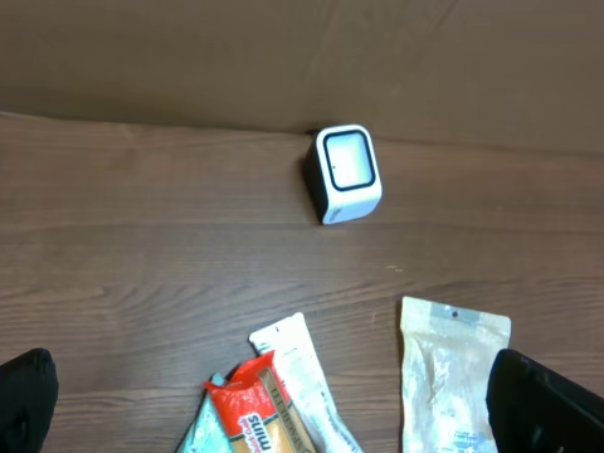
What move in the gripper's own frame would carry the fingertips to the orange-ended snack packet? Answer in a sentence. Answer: The three-part move needed to put the fingertips on the orange-ended snack packet is 0.5 centimetres left, 31.9 centimetres down and 23.4 centimetres forward.
